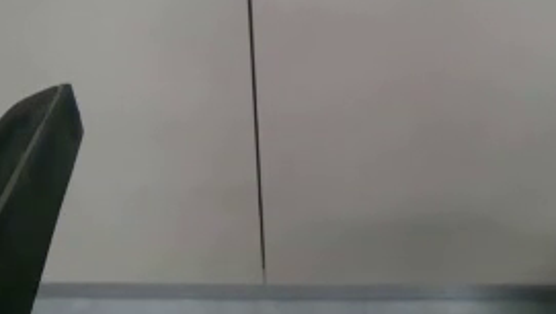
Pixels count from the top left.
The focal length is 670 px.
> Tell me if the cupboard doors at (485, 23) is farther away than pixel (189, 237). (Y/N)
N
